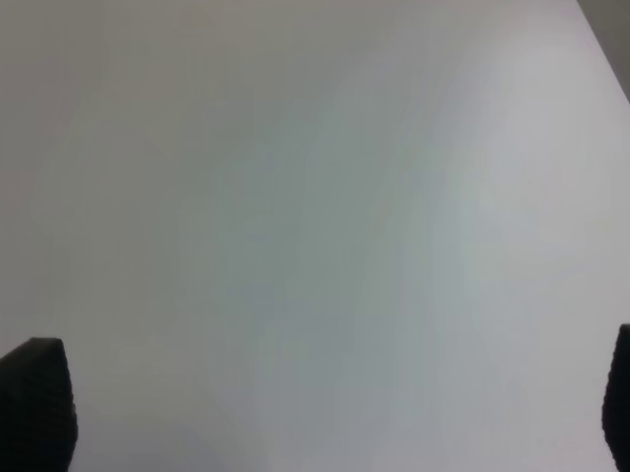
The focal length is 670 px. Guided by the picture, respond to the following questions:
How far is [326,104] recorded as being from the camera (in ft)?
1.504

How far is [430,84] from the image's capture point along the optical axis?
47.1 cm

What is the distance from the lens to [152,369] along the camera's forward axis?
1.110 ft

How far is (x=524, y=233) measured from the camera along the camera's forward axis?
1.276 ft

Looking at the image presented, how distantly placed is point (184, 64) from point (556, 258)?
28.6 cm

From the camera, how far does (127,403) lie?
0.328 meters

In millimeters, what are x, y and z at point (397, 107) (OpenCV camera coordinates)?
(56, -87, 456)

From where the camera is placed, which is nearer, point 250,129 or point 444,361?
point 444,361

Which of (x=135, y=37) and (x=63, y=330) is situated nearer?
(x=63, y=330)

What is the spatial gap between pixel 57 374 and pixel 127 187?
1.019 ft

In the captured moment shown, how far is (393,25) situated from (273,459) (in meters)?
0.340

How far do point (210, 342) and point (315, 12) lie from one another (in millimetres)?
292

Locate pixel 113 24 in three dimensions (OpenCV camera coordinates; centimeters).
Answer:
(-15.1, -15.9, 51.0)

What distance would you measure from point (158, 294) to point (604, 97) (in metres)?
0.323

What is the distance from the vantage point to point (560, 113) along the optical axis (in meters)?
0.451

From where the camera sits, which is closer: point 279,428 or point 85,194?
point 279,428

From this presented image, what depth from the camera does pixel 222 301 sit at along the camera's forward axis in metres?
0.362

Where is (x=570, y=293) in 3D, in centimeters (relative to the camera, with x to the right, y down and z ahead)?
(13.7, 3.1, 36.4)

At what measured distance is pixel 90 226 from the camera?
0.394 metres

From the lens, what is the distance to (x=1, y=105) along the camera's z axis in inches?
17.89

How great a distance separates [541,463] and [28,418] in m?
0.262
